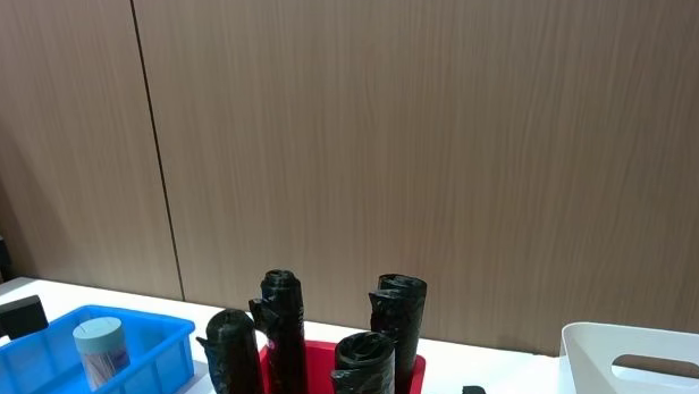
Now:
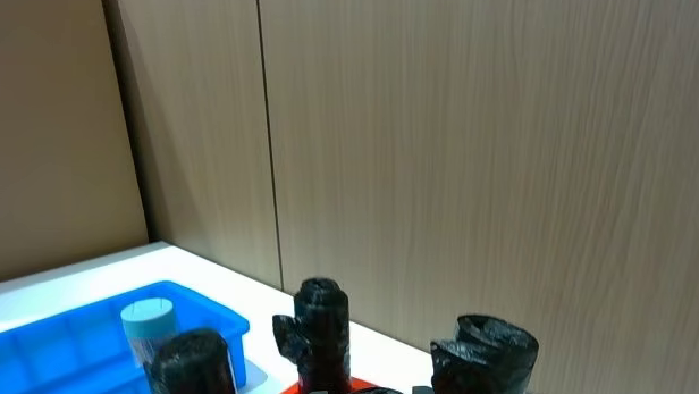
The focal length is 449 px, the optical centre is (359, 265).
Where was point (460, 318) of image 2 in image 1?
[380, 277]
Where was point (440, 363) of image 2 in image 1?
[376, 304]
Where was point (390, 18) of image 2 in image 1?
[275, 75]
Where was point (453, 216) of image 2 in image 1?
[338, 217]
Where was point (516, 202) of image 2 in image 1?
[382, 204]
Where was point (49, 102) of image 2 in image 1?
out of view
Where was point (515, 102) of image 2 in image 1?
[375, 137]
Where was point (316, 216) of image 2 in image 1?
[216, 230]
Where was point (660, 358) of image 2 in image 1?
[479, 290]
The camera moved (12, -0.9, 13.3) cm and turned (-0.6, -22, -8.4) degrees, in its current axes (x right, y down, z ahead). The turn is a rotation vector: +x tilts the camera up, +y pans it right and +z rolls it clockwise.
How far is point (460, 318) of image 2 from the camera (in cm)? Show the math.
Match in image 1: (380, 277)
Lens distortion: small
Without the rotation = (380, 277) rotated by (0.6, 22, 8.4) degrees = (563, 290)
Shift in x = 563 - 460 = 103 px
Pixels from centre = 563 - 359 = 204 px
Depth = (focal length * move right - pixels from centre * move ahead) / shift = (449 * 12 - 204 * 13.3) / 103 = (5388 - 2713.2) / 103 = 2674.8 / 103 = 26.0 cm
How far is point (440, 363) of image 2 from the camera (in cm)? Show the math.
Match in image 1: (376, 304)
Lens distortion: small
Without the rotation = (376, 304) rotated by (0.6, 22, 8.4) degrees = (553, 318)
Shift in x = 553 - 440 = 113 px
Pixels from centre = 553 - 359 = 194 px
Depth = (focal length * move right - pixels from centre * move ahead) / shift = (449 * 12 - 194 * 13.3) / 113 = (5388 - 2580.2) / 113 = 2807.8 / 113 = 24.8 cm
